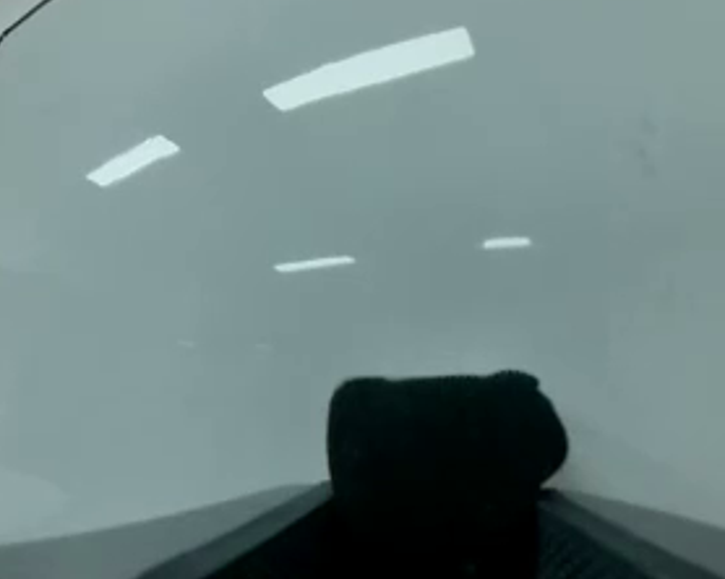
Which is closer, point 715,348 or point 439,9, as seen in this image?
point 715,348

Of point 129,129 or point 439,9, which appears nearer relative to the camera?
point 439,9

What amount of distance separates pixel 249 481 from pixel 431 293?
0.299 feet

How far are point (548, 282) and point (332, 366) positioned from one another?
0.252 feet

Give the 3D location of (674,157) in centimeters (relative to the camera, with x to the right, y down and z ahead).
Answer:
(11.2, -5.0, 11.2)

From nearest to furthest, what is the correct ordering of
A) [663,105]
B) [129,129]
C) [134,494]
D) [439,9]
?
[663,105] → [134,494] → [439,9] → [129,129]

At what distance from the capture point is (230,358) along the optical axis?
147 mm

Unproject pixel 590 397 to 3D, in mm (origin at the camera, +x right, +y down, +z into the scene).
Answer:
(67, 33, 103)

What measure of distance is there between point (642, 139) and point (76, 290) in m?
0.269

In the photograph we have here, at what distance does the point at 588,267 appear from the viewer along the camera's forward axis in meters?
0.113

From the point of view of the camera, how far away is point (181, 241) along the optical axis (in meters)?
0.173

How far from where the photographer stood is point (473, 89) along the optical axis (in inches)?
5.79

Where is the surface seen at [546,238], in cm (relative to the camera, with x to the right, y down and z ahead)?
(6.1, -1.7, 12.1)

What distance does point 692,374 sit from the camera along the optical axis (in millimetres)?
93

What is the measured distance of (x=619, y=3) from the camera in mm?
138

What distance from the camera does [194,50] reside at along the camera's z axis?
0.221m

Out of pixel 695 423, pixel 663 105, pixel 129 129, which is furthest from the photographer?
pixel 129 129

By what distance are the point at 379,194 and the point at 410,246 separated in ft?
0.084

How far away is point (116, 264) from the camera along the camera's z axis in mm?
184

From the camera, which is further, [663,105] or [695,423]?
[663,105]

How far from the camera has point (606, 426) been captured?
9.9cm

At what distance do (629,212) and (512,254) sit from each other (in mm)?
45

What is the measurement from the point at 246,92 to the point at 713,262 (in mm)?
218
